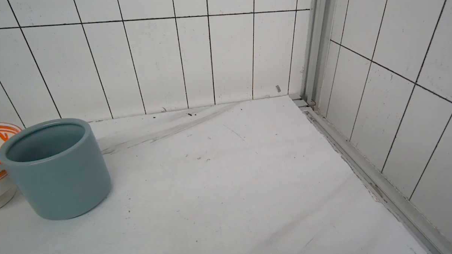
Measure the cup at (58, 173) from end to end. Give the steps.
True size ≈ 9.7 cm
Endpoints: (36, 124), (77, 215)
Apparent size = √((77 - 36)² + (215 - 124)²) = 100 px
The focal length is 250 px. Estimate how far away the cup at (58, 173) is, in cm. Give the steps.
Depth = focal length · true size / apparent size = 250 · 9.7 / 100 = 24.2 cm
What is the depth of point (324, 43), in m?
0.451
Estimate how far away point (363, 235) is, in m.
0.250
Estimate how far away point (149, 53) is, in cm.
41.1
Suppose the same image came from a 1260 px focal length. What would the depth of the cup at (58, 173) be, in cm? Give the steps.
Depth = focal length · true size / apparent size = 1260 · 9.7 / 100 = 122.2 cm
